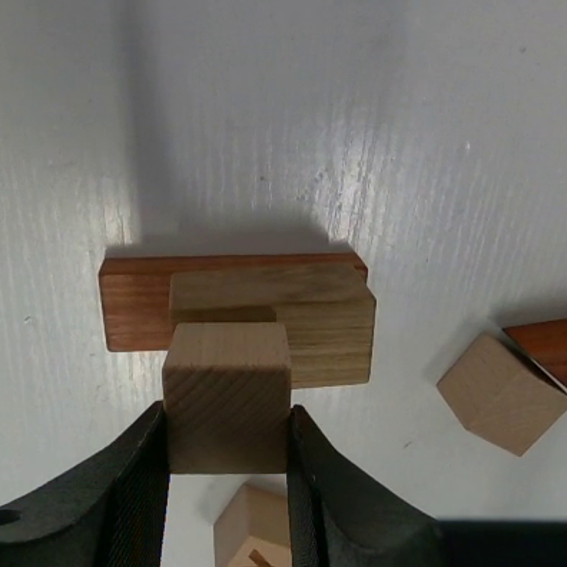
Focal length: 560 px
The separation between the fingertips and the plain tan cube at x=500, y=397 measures eleven centimetres.
